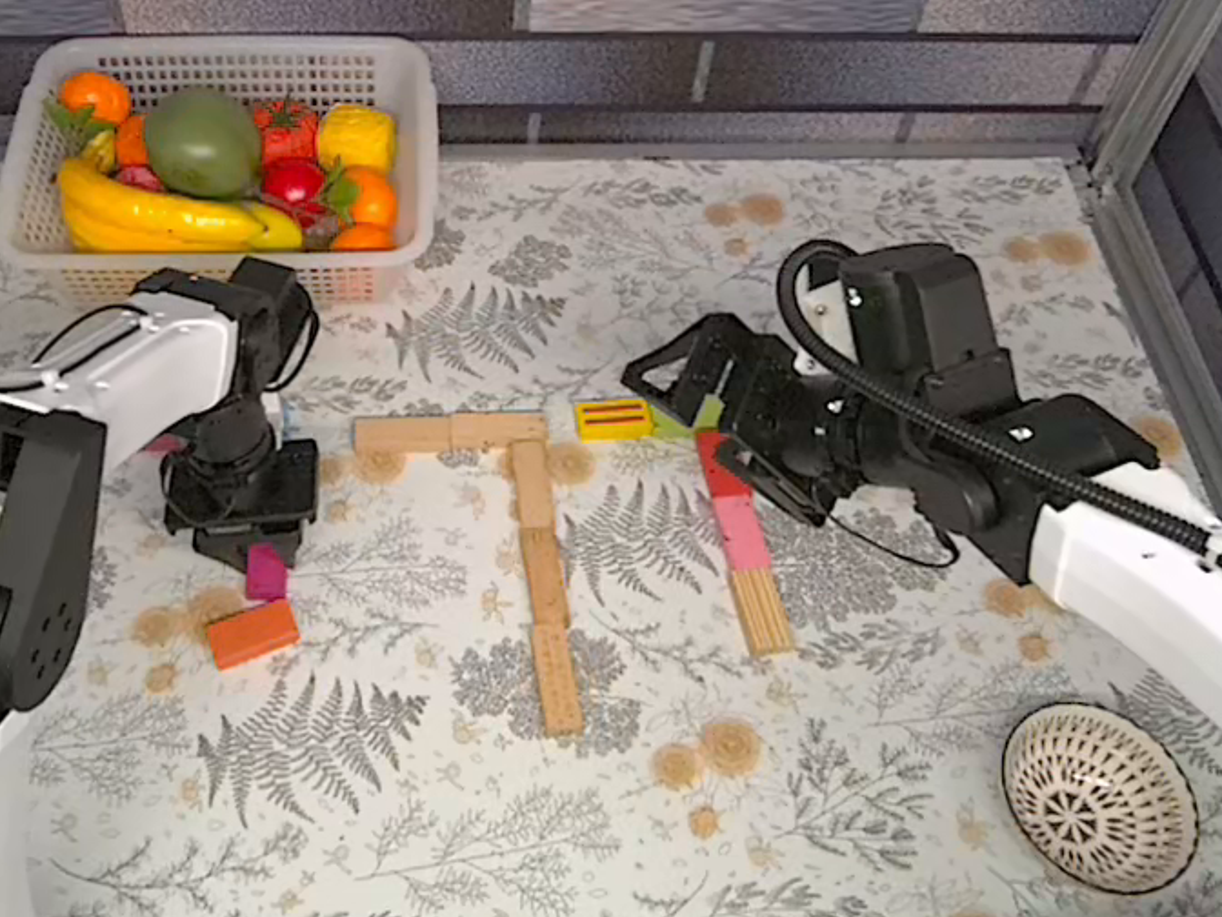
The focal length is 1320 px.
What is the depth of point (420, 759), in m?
0.883
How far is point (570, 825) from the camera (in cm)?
85.2
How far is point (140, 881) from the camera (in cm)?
83.3
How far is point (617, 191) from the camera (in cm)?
121.2
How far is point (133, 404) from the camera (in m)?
0.641
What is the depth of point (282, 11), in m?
1.163
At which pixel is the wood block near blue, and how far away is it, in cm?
(531, 464), 101.7 cm
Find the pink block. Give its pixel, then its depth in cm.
(739, 521), 98.5 cm
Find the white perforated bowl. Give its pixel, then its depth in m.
(1095, 790), 0.849 m
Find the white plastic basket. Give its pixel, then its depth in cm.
(397, 73), 117.1 cm
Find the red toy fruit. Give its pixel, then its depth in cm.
(295, 135), 116.8 cm
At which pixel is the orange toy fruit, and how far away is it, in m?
(102, 93), 1.150 m
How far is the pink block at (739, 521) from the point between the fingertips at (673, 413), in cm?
19.6
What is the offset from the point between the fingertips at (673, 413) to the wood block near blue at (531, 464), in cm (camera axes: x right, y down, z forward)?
-7.4, 5.9, 18.4
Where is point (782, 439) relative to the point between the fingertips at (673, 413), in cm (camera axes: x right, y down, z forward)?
4.0, 0.3, -10.3
